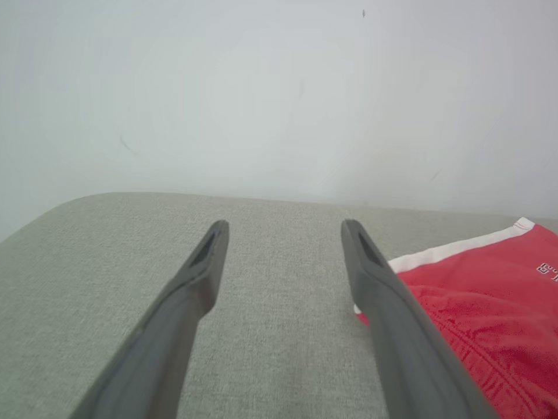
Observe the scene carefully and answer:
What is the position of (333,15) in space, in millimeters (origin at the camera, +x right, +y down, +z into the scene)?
(80, -286, 415)

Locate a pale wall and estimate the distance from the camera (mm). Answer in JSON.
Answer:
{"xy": [257, 87], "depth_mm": 466}

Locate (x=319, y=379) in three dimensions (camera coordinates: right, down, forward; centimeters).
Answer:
(2.6, 10.9, 17.4)

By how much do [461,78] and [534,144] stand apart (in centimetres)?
19.1

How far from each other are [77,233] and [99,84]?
0.30m

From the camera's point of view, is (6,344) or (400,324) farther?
(6,344)

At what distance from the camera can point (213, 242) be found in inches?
3.65

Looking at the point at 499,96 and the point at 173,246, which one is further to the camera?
the point at 499,96

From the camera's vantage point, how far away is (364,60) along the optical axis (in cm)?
44.0

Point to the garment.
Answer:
(524,326)

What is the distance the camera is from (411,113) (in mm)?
472

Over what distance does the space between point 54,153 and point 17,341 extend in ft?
1.53

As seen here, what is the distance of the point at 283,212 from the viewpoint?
360 millimetres

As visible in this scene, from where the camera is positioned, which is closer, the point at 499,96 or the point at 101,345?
the point at 101,345

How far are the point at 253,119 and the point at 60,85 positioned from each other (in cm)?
34.0

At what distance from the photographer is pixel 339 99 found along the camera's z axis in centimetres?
46.7

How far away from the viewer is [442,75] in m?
0.44

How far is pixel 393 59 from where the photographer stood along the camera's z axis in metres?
0.44

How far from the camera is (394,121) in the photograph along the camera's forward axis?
0.48m
